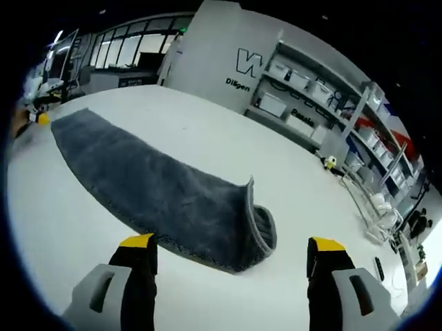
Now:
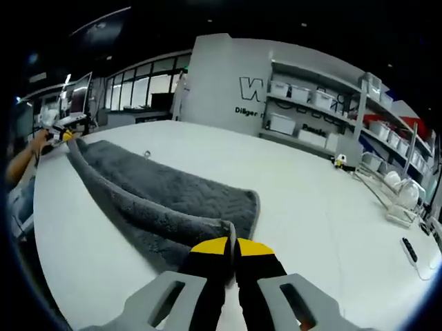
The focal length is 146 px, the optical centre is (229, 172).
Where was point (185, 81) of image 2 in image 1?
[179, 44]
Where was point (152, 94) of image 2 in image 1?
[141, 53]
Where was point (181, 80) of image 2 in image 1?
[176, 42]
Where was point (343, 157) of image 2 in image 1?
[334, 160]
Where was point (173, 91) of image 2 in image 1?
[163, 52]
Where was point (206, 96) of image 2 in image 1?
[198, 61]
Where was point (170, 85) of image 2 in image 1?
[161, 46]
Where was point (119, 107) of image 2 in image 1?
[104, 65]
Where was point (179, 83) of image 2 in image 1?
[172, 44]
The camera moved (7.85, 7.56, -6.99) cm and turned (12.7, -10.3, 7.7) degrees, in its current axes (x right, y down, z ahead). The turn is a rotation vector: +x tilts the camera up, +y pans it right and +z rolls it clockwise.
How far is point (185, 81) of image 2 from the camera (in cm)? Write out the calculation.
In image 1: (179, 44)
Lens distortion: too large to triangulate
Depth ≈ 241.4 cm
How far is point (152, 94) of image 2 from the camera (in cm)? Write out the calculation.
In image 1: (141, 53)
Lens distortion: too large to triangulate
Depth ≈ 349.6 cm
